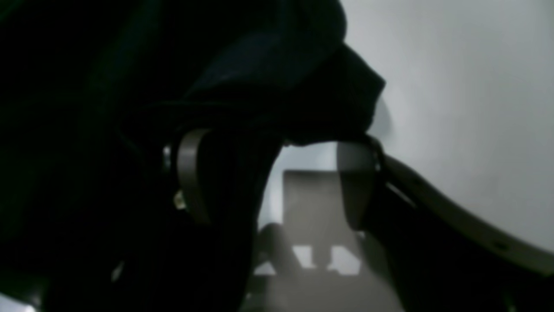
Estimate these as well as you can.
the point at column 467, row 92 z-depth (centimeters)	10.7
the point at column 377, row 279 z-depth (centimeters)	11.9
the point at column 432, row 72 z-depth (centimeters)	10.4
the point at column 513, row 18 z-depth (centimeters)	10.3
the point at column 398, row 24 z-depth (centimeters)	10.0
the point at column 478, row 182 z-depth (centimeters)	11.5
